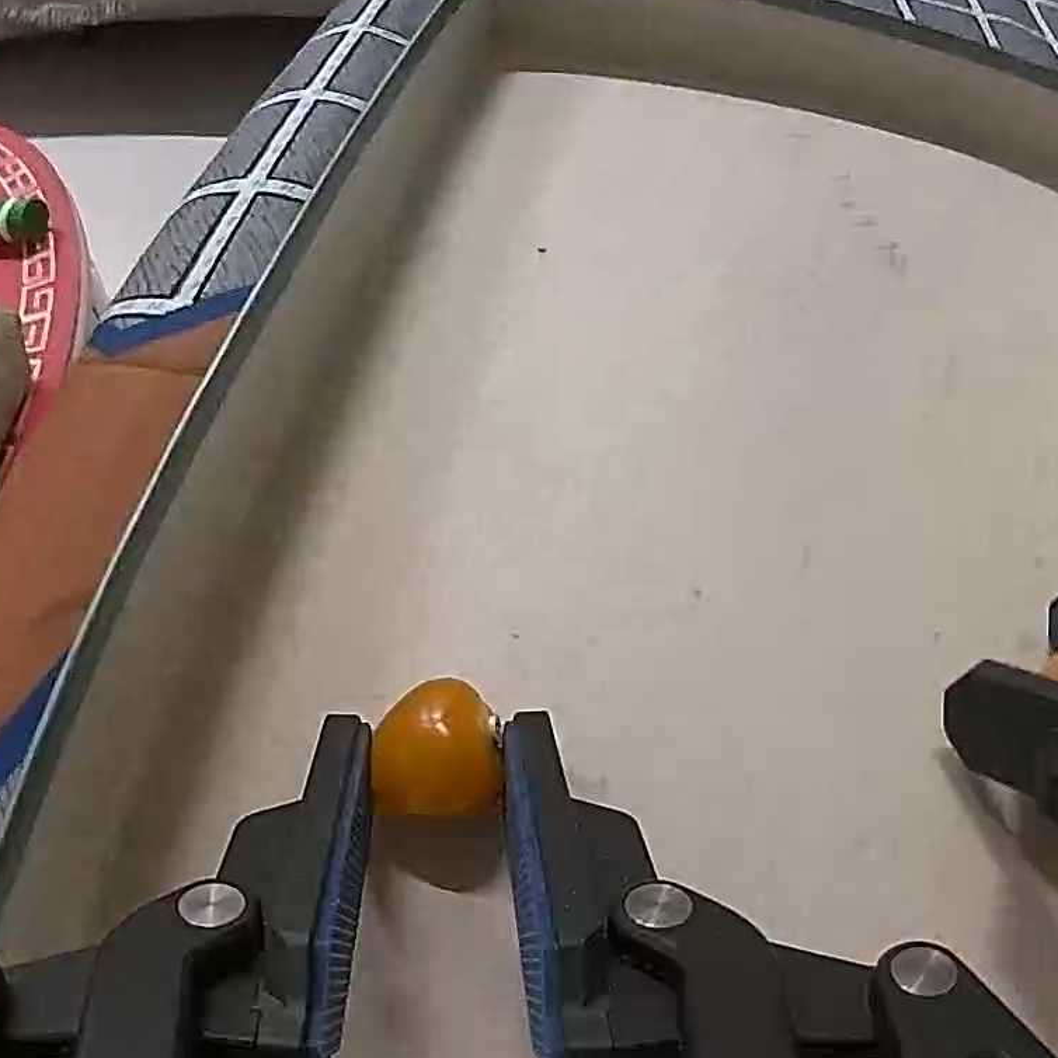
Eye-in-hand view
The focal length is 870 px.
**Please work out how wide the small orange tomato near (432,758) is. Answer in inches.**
0.7 in wide.

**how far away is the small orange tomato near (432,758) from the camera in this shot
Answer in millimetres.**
I'd say 114 mm.

